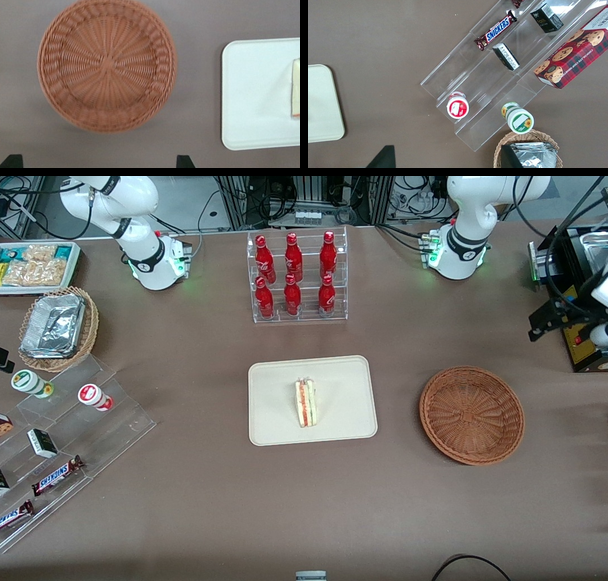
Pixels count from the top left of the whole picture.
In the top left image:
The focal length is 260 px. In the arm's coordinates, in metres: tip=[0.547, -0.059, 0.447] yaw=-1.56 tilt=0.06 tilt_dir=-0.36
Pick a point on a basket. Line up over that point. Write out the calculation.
Basket: pixel (107, 63)
Where the gripper would land: (110, 78)
Offset right in the image ≈ -0.008 m
Offset up in the image ≈ 0.035 m
Image right, in the arm's axes = (cos(yaw), sin(yaw)) = (cos(-1.56), sin(-1.56)) = (0.011, -1.000)
Image up, in the arm's axes = (-sin(yaw), cos(yaw)) = (1.000, 0.011)
Move = offset right · image right + offset up · image up = -0.008 · (0.011, -1.000) + 0.035 · (1.000, 0.011) = (0.035, 0.008) m
Target = tip + move = (0.547, -0.059) + (0.035, 0.008) = (0.582, -0.051) m
Length of the move = √(0.035² + 0.008²) = 0.036 m
Already lined up (within 0.02 m)? 0.036 ≥ 0.02, so no
